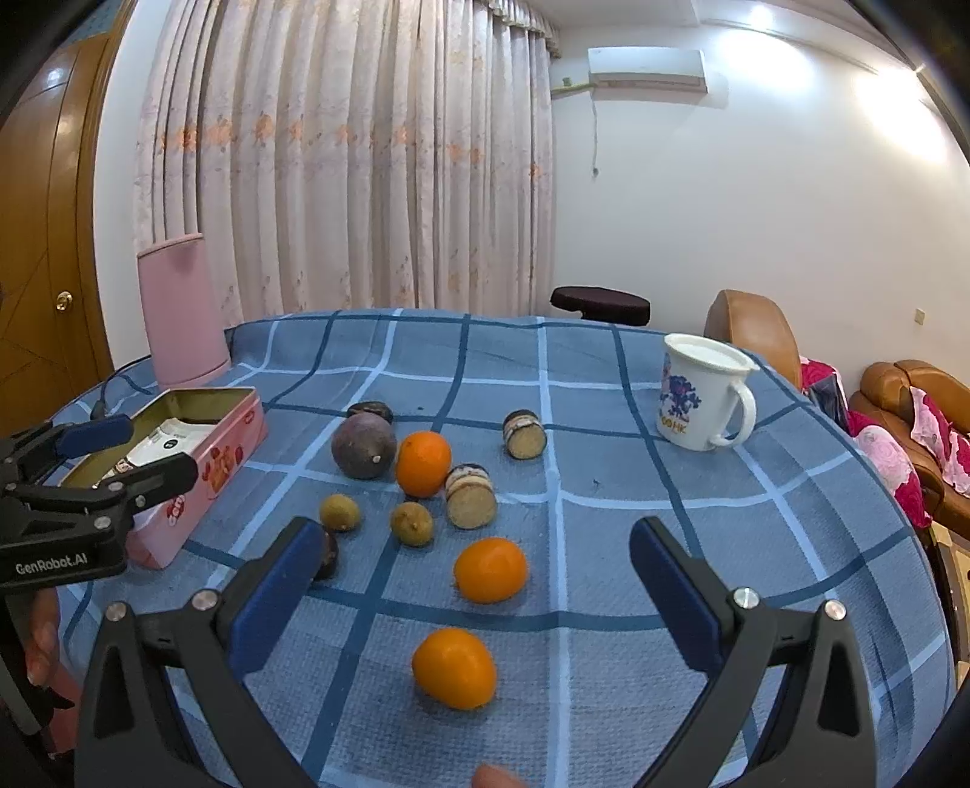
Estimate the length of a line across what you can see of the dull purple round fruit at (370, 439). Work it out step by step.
Real size ~ 5.1 cm
Endpoints: (341, 469), (388, 422)
Size in the image = sqrt((388 - 341)**2 + (469 - 422)**2) = 66 px
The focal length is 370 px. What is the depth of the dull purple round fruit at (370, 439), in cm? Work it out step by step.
Depth = focal length * real size / size in the image = 370 * 5.1 / 66 = 28.6 cm
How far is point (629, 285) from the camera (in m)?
2.33
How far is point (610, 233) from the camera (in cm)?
224.1
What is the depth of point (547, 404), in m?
0.40
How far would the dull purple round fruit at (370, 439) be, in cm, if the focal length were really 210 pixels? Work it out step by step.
Depth = focal length * real size / size in the image = 210 * 5.1 / 66 = 16.2 cm
